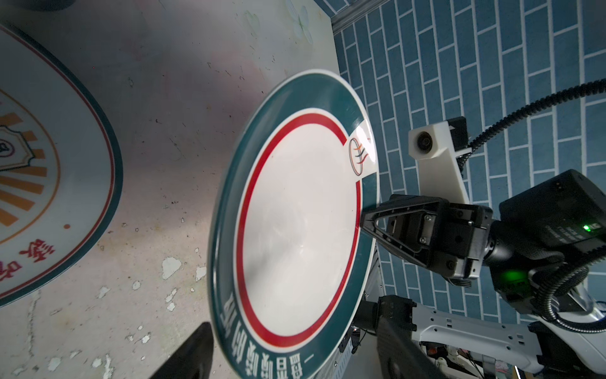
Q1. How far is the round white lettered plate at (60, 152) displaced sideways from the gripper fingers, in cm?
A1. 18.2 centimetres left, approximately.

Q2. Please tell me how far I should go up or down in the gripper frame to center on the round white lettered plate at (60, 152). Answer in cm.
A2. Go 5.0 centimetres up.

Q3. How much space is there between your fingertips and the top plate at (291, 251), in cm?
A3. My estimate: 4.5 centimetres.

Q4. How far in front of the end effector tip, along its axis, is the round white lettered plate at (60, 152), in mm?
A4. About 108 millimetres.

